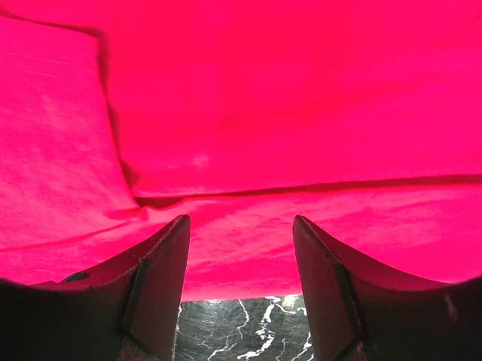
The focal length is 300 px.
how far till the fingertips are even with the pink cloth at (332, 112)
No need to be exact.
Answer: about 42 mm
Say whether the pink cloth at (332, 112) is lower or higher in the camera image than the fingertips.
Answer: higher
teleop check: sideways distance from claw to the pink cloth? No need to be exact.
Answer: right by 47 mm
